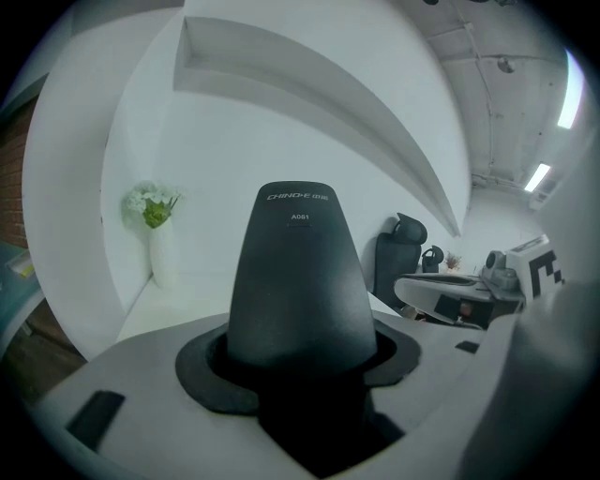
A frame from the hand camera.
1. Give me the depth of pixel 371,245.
Around 787 millimetres
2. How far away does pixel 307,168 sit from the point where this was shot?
Around 467 millimetres
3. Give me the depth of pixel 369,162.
Around 587 millimetres
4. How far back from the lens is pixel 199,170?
Around 324 millimetres
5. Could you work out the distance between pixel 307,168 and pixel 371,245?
Around 585 millimetres
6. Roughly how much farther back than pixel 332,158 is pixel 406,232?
Around 262 millimetres
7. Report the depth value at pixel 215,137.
Around 312 millimetres
